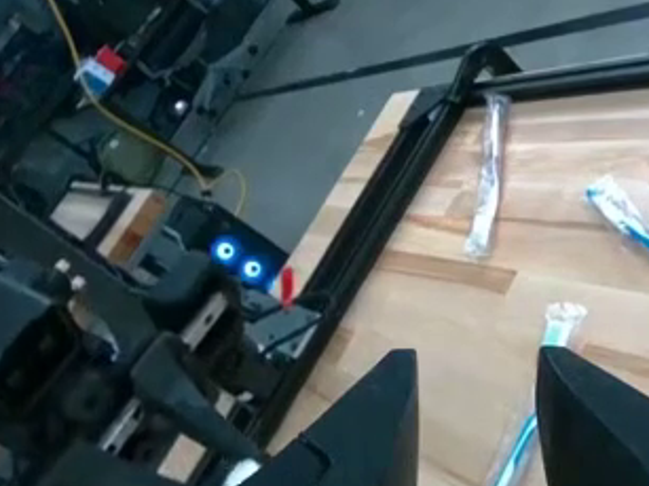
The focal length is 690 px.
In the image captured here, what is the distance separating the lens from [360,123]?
3240 mm

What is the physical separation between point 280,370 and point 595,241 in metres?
0.339

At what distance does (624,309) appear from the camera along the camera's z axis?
440 mm

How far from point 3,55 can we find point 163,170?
109.3 centimetres

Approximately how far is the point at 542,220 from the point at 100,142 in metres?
4.326

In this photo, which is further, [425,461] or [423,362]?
[423,362]

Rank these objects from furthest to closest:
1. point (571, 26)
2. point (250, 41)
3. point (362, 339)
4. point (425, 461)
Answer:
point (250, 41)
point (571, 26)
point (362, 339)
point (425, 461)

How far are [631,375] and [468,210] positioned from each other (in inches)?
10.56

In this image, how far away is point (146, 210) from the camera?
1622mm

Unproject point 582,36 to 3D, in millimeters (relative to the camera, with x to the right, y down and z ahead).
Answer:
(871, -699, 2253)

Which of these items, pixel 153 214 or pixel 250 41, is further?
pixel 250 41

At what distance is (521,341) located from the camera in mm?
500

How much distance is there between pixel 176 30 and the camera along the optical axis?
4.676 meters

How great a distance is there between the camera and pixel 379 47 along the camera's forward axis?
141.73 inches

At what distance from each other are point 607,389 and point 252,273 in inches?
86.71

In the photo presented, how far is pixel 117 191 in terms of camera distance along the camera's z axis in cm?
181.7

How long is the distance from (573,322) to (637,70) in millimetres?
230

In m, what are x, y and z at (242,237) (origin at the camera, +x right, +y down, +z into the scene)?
(-0.258, -0.016, 2.286)

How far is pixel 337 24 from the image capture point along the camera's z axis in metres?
4.398

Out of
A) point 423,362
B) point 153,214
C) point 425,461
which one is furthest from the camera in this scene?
point 153,214

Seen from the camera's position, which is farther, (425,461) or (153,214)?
(153,214)

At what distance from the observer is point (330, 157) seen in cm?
327.1

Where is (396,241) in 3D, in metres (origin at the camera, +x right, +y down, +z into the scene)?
(0.075, -0.001, 0.712)
